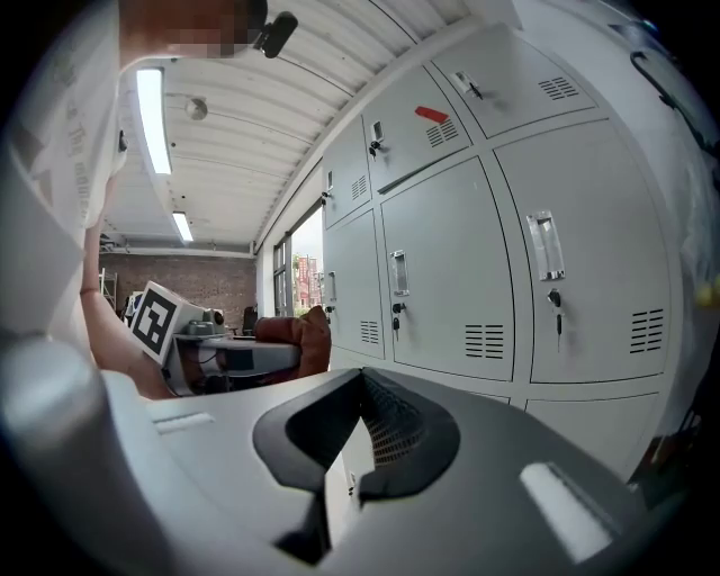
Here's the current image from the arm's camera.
In camera coordinates, the spot at column 359, row 156 has a depth of 51 cm.
Of the two, the spot at column 372, row 361 and the spot at column 294, row 227, the one nearest the camera is the spot at column 372, row 361.
Measured point to point, the spot at column 294, row 227 and the spot at column 333, row 341 are 320 cm apart.
The camera depth at the spot at column 285, row 365 is 14 cm.
The z-distance from the camera to the spot at column 431, row 198 is 33 cm.
In camera coordinates, the spot at column 237, row 217 has a depth of 287 cm.
From the lens, the spot at column 333, row 341 is about 61 cm away.
Straight-line distance, the spot at column 431, row 198 to the spot at column 372, row 361: 44 cm.
